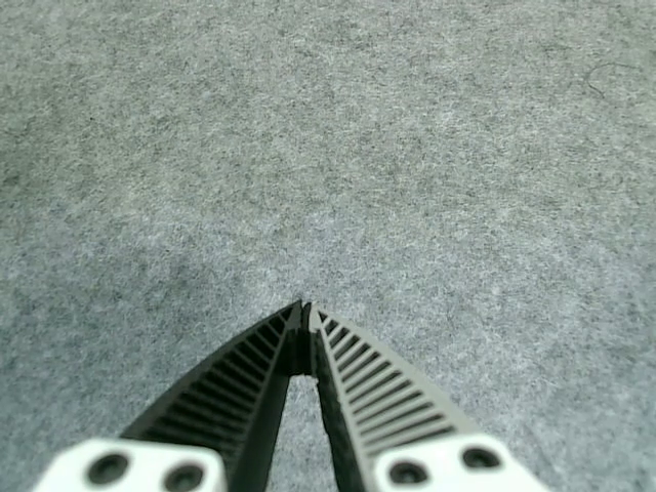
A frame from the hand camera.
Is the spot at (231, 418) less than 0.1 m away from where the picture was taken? yes
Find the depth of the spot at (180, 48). 23.8 cm
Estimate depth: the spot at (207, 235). 20.5 cm
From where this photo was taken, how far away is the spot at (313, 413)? 17.7 cm
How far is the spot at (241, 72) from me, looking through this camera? 23.5 cm
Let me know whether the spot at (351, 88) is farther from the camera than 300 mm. no
